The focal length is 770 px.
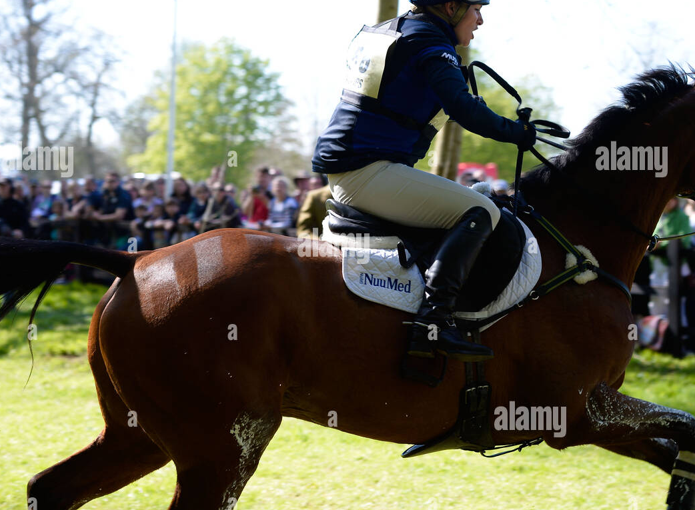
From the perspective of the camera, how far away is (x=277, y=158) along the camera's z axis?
56.9m

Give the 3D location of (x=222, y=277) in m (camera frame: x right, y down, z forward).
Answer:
(-0.56, 0.10, 3.46)

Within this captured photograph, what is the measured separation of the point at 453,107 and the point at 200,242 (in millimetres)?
1331

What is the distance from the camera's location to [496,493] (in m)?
5.42

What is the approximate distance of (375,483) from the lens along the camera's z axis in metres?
5.67

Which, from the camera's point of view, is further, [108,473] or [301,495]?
[301,495]

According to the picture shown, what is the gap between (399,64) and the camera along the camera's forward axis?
3658 mm

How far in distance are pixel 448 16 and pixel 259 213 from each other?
32.0ft

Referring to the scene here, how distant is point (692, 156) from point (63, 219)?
14.3 m

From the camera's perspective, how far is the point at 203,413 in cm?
332

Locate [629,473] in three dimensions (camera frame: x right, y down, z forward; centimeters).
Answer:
(222, 172, 607)

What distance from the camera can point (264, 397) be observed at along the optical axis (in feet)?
11.3

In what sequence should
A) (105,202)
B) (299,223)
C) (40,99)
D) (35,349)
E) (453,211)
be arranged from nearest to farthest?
(453,211)
(299,223)
(35,349)
(105,202)
(40,99)

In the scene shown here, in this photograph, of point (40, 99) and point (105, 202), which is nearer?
point (105, 202)

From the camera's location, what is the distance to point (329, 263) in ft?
12.0

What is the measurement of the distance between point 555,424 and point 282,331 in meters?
1.44

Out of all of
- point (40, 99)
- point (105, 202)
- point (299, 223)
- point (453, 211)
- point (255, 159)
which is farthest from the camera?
point (255, 159)

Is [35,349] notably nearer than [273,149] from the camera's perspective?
Yes

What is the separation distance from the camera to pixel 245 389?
3.37 meters

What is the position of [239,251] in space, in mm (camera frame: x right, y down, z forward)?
(-503, -15, 3575)

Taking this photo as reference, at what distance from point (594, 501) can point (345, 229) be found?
2864 millimetres

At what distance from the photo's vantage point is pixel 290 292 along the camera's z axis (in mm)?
3510

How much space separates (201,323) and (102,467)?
1019 millimetres
